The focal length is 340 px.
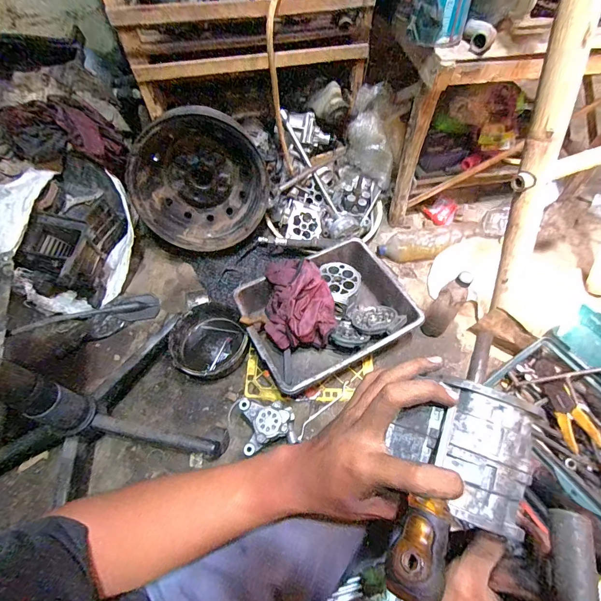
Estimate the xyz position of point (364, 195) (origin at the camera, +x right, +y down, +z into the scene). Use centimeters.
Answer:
(20.4, -33.8, 109.7)

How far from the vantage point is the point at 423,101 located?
0.761 meters

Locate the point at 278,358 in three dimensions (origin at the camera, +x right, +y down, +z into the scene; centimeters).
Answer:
(-5.8, 14.8, 87.7)

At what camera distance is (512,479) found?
0.247 m

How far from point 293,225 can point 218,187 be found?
0.264 meters

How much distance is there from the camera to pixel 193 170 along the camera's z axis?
3.255 ft

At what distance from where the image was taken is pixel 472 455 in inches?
9.78

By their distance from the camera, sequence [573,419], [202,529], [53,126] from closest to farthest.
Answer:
[202,529]
[573,419]
[53,126]

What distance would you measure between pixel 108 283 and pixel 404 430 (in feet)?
3.240

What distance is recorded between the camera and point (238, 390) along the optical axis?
0.847 metres

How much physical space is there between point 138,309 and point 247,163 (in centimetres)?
63.1

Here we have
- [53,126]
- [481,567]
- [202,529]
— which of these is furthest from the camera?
[53,126]

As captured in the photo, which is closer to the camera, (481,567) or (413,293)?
(481,567)

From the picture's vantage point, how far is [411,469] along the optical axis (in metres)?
0.223

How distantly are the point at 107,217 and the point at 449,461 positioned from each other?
0.998 metres

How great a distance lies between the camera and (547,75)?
0.568 meters

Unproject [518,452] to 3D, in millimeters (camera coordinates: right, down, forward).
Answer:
(161, 112, 252)

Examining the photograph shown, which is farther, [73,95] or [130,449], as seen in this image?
[73,95]

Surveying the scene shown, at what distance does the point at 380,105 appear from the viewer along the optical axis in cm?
100.4

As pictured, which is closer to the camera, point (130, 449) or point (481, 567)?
point (481, 567)

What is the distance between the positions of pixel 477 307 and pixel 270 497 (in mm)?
827

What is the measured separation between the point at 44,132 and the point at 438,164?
104.3 centimetres

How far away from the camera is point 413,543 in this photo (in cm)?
21.4
